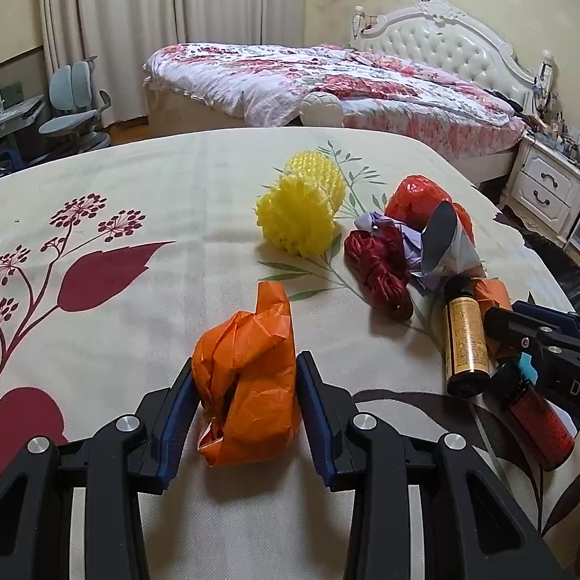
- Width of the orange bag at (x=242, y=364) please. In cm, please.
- I'd say 3.5 centimeters.
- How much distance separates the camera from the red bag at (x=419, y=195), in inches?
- About 7.2 inches from the camera.
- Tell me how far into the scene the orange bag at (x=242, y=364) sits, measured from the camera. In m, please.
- About 0.100 meters.
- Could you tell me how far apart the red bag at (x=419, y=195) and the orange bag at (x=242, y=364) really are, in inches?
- Approximately 6.7 inches.
